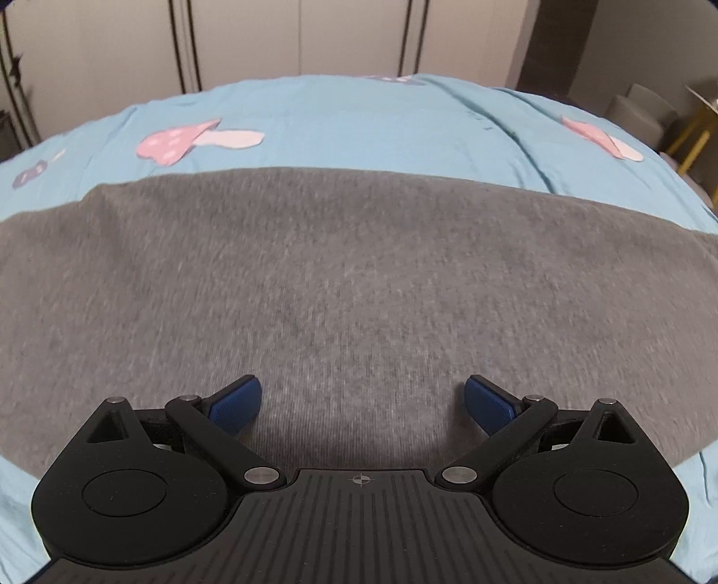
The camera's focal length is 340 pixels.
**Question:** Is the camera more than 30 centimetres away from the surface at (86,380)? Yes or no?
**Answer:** No.

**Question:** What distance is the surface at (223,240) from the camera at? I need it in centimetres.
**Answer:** The depth is 20.5 centimetres.

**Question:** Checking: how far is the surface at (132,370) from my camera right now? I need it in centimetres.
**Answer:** I'd say 15.1 centimetres.

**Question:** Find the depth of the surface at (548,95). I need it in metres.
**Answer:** Estimated at 2.116 metres.

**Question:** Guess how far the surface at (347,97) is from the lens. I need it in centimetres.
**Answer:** Estimated at 37.4 centimetres.

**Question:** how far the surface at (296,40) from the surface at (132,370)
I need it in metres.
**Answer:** Estimated: 1.257 metres.

